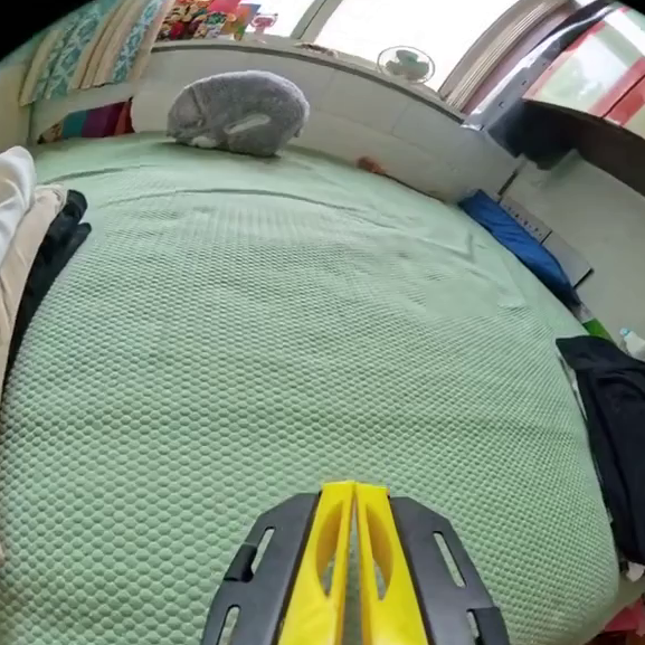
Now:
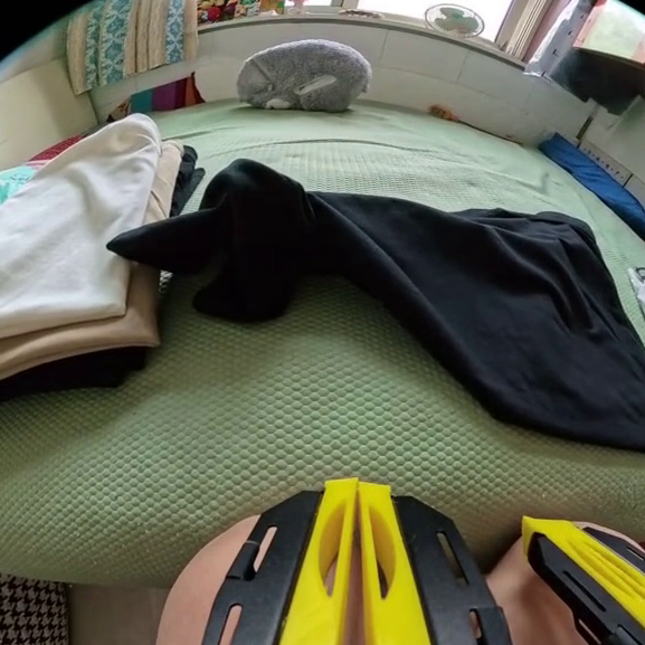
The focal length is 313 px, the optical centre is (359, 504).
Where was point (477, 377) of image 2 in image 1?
hidden
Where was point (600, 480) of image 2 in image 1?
[557, 641]
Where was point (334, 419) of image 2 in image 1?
out of view
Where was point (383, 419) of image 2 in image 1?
out of view
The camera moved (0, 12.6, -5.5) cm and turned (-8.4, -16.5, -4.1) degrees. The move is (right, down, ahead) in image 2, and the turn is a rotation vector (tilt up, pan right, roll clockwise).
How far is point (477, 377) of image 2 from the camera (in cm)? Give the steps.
Same point in image 1: hidden, so can't triangulate
Estimated depth ≈ 20.8 cm
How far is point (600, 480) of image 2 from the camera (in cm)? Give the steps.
Same point in image 1: (557, 641)
Lens distortion: too large to triangulate
Estimated depth ≈ 24.0 cm
